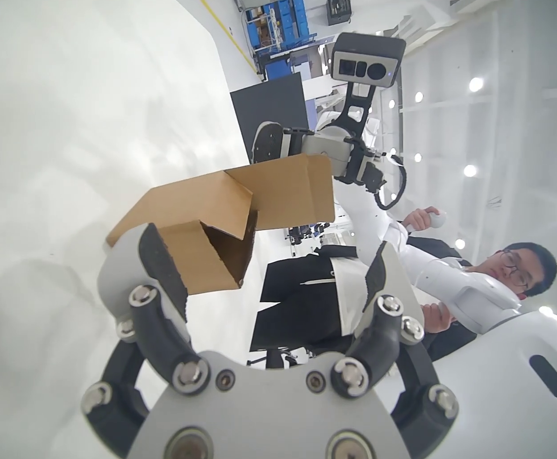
Operator: What's the distance from my viewpoint to the spot at pixel x=92, y=124 (centimeters)? A rough figure will do. Number only.
Robot: 16
Operator: How far away does the spot at pixel x=300, y=116 sit from the point where this was shot (centimeters)? A rough figure will do. Number only.
Robot: 107
Operator: The spot at pixel x=156, y=63 is how far from the camera (centimeters)? A rough figure will do. Number only.
Robot: 26
Operator: The spot at pixel x=289, y=345 is further than the spot at pixel x=201, y=113 by how much (centimeters)? A rough figure will do. Number only.
Robot: 47
Operator: Tell me how far into the scene the spot at pixel x=206, y=149 sits, measured from the camera. Use centimeters. A rough figure will do. Number only.
Robot: 36
Operator: Is the spot at pixel x=149, y=150 more than 11 cm from where the picture was taken? (Y/N)
Robot: Y
